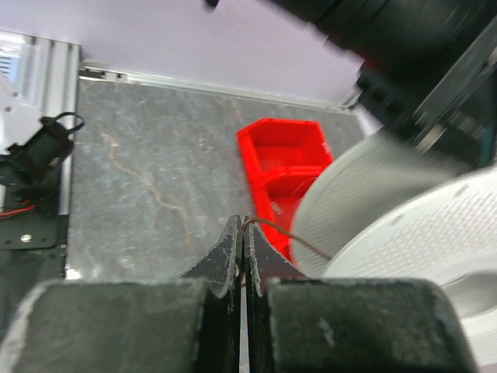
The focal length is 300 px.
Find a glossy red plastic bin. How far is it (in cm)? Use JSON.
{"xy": [285, 151], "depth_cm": 69.3}
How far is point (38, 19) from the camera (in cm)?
54.3
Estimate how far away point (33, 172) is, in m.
0.352
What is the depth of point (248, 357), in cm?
7.1
